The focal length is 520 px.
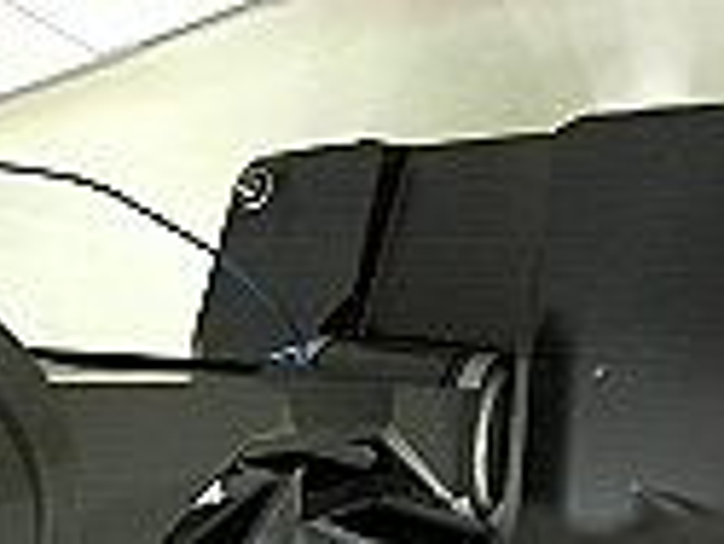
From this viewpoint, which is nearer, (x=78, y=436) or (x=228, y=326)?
(x=78, y=436)

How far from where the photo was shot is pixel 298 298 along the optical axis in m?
0.589

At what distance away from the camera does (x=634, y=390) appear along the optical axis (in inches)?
15.38

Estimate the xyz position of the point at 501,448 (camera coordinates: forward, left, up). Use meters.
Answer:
(0.379, -0.102, -0.130)

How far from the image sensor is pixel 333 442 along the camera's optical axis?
27.6cm

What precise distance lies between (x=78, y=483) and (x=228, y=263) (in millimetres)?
348

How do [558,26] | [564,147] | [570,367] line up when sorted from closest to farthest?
[570,367]
[564,147]
[558,26]

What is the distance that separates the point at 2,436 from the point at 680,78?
0.833m

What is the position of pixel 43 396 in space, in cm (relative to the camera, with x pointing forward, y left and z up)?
(15.9, 9.4, -3.7)

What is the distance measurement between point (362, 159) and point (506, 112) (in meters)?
0.335

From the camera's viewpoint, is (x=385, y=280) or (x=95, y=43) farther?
(x=95, y=43)

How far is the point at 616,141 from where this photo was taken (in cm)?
44.5

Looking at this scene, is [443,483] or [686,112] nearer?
[443,483]

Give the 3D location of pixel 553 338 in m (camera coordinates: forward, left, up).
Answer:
(0.422, -0.157, -0.055)

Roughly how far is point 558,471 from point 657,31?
657mm

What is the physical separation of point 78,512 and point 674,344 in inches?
15.61

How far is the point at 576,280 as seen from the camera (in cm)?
42.9

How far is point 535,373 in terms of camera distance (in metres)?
0.419

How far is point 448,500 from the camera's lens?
0.354 m

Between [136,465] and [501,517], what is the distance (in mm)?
294

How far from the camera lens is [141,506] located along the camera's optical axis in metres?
0.188

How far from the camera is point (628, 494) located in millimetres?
374

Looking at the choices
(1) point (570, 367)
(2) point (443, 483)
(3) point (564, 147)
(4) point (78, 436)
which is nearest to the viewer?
(4) point (78, 436)
